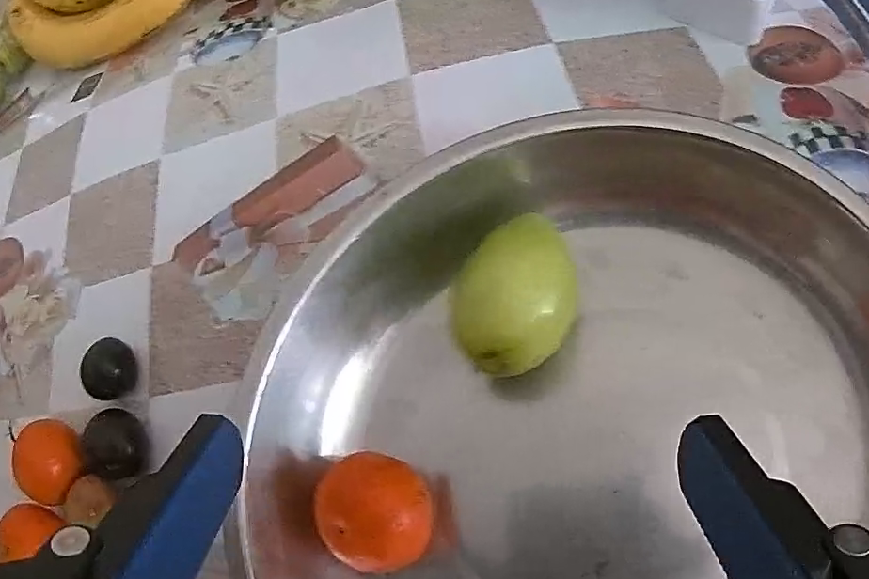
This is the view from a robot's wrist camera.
Operator: How wide is the green fruit near [513, 301] where the fingers would close on it?
(A) 1.7 inches
(B) 0.8 inches
Robot: (A) 1.7 inches
Operator: How far do you reckon the orange fruit near [372, 505] is from the green fruit near [513, 301]?
(A) 1.4 inches
(B) 2.7 inches
Robot: (B) 2.7 inches
